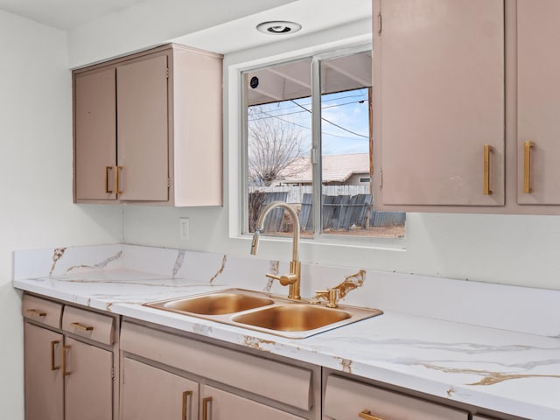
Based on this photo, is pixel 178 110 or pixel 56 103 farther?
pixel 56 103

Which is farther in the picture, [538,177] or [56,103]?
[56,103]

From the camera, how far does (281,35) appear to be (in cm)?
238

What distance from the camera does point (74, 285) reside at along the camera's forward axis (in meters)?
2.65

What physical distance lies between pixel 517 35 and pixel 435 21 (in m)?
0.25

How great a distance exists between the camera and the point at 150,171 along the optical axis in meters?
2.60

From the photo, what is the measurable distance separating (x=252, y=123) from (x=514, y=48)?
4.95ft

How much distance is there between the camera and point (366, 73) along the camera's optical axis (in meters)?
2.30

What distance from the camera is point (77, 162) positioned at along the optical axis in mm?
3018

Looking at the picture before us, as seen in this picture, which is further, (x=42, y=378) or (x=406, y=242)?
(x=42, y=378)

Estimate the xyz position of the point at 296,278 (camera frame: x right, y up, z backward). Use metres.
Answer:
(0.07, -0.29, -2.25)

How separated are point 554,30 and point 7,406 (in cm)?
295

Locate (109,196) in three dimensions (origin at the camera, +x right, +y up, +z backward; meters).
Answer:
(-0.89, 0.07, -2.81)

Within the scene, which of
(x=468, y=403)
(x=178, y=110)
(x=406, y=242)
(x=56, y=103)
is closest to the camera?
(x=468, y=403)

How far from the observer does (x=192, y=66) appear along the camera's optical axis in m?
2.58

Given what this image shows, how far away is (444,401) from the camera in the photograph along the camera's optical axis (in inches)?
52.1

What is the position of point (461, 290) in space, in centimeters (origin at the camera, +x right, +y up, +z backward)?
(63, -28, -188)

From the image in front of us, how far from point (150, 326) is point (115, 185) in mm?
930

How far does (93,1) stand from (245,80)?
0.81 metres

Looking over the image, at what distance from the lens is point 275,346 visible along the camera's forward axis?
5.35 feet

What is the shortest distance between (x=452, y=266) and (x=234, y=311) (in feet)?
3.25

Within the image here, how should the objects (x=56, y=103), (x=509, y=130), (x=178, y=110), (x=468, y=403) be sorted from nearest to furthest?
(x=468, y=403) → (x=509, y=130) → (x=178, y=110) → (x=56, y=103)

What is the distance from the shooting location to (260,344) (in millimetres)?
1670
